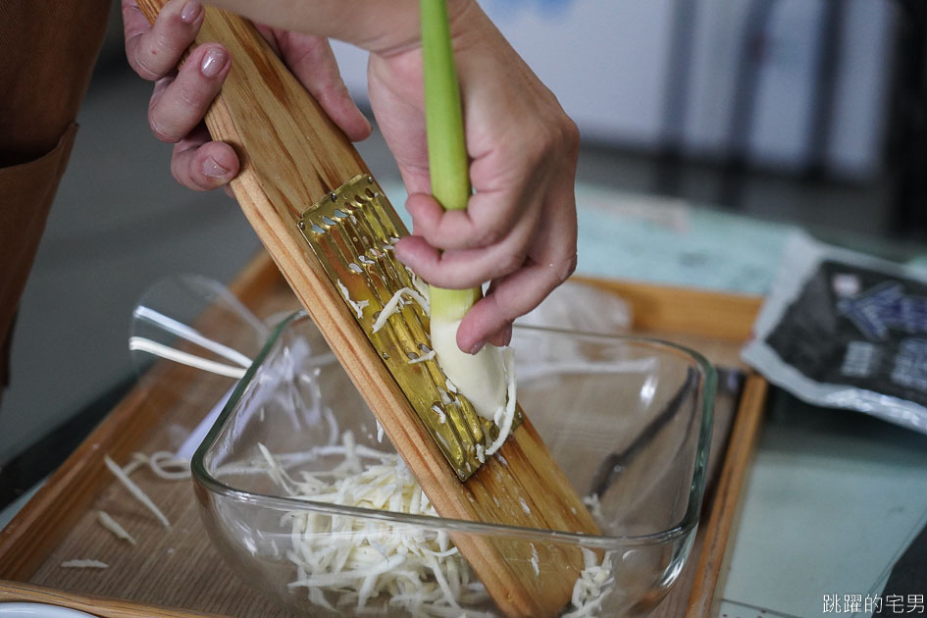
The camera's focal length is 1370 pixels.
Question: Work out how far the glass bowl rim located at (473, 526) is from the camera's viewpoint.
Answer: approx. 21.3in

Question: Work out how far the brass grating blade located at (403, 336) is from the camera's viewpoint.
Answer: approx. 23.3in

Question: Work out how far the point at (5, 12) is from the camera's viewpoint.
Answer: approx. 24.3in

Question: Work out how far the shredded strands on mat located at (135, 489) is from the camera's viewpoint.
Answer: approx. 26.8in

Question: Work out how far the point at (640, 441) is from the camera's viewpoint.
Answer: approx. 27.2in

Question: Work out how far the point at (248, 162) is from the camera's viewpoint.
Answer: approx. 22.6in

